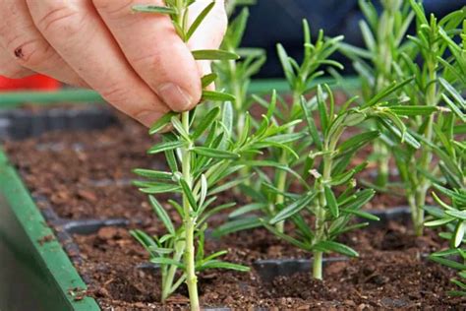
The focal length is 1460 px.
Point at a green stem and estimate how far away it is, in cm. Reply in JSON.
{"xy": [426, 154], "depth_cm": 55.1}
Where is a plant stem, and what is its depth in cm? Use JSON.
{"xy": [383, 81], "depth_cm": 61.6}
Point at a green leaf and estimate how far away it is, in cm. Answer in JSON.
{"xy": [311, 124], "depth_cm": 50.4}
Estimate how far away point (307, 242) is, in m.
0.518
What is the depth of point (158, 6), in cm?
44.1
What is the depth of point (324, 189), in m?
0.493
